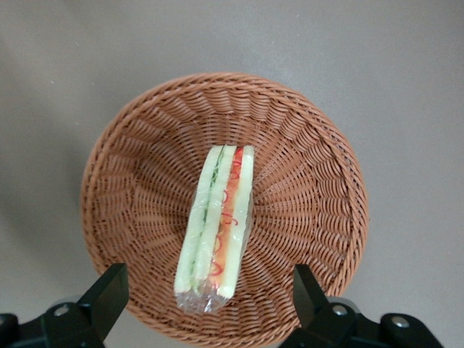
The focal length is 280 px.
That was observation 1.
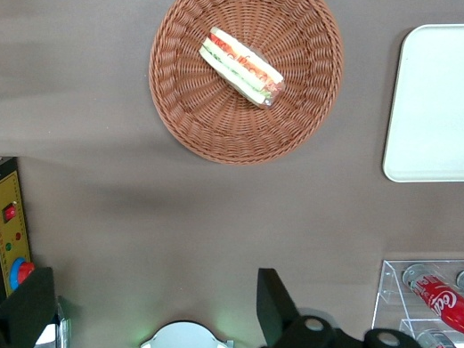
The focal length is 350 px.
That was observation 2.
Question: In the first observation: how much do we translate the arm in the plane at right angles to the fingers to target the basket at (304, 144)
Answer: The gripper is lined up with the basket at (304, 144) once it moves 87 millimetres right and 64 millimetres up.

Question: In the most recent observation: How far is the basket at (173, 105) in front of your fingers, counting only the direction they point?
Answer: Projected onto the approach axis, the distance from the fingertips to the basket at (173, 105) comes to 419 millimetres.

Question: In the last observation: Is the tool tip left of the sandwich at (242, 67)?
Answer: yes

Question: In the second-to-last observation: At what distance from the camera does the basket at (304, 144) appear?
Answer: In camera coordinates, the basket at (304, 144) has a depth of 295 millimetres.

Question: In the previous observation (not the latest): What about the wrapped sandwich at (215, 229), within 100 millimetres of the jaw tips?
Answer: yes

